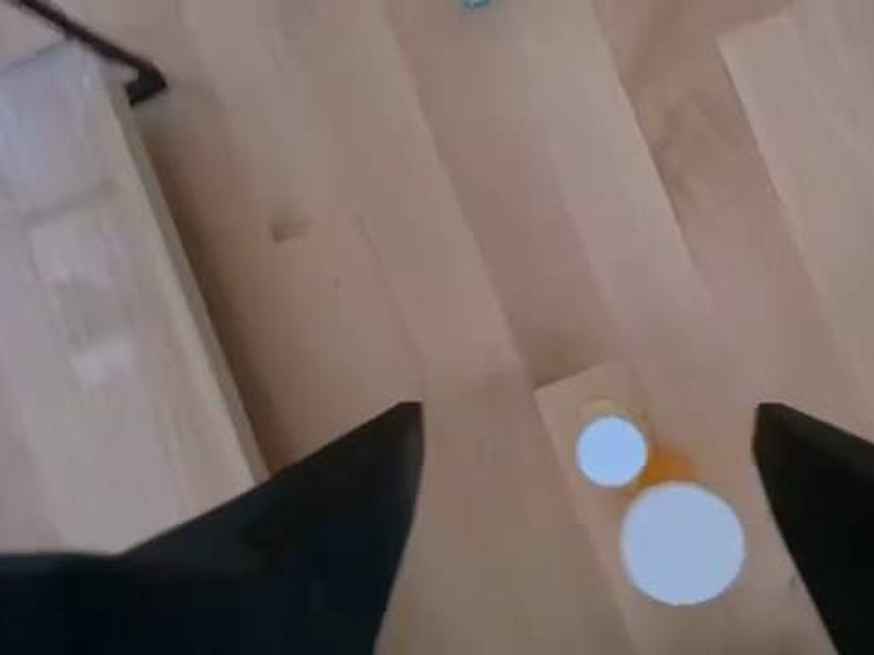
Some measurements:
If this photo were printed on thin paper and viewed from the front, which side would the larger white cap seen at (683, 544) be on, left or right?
right
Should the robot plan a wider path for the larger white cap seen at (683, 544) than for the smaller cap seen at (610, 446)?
yes
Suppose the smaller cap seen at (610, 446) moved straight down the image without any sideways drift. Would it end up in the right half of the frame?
yes
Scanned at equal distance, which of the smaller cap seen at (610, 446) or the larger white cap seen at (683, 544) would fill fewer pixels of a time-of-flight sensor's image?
the smaller cap
